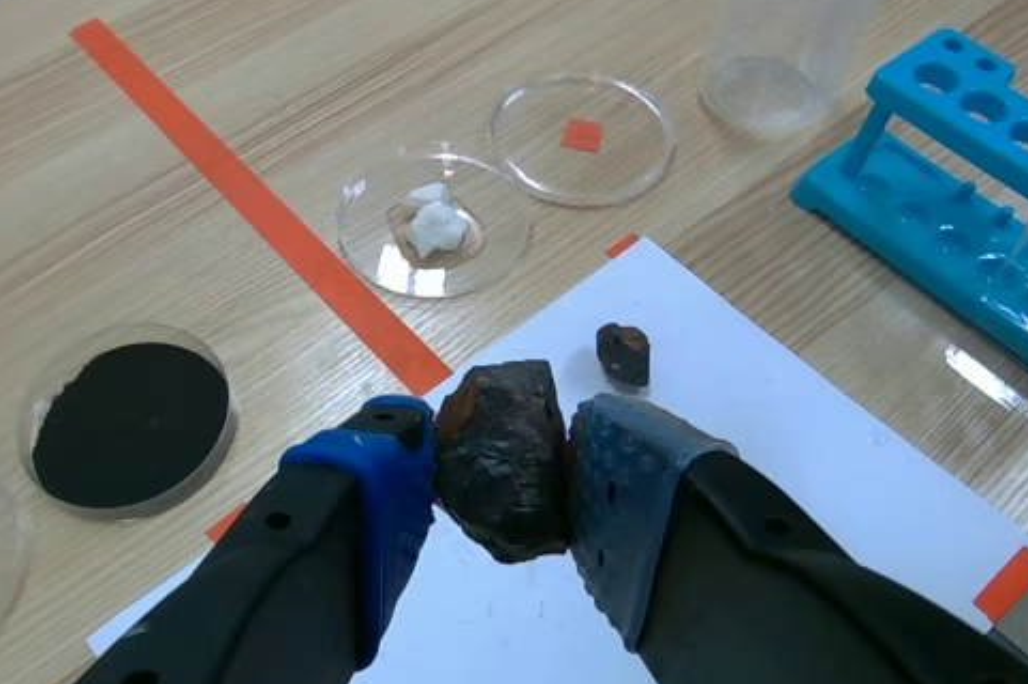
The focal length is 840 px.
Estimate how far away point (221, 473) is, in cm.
34.2
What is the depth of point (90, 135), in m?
0.441
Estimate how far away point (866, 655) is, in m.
0.078
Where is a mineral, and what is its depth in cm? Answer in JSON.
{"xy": [503, 449], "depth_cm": 13.9}
